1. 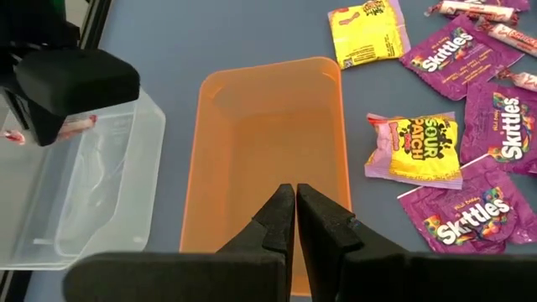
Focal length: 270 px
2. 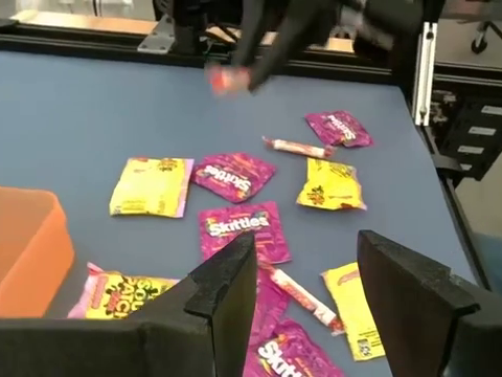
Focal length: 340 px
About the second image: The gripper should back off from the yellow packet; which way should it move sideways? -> right
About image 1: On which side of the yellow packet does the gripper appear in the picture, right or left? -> left
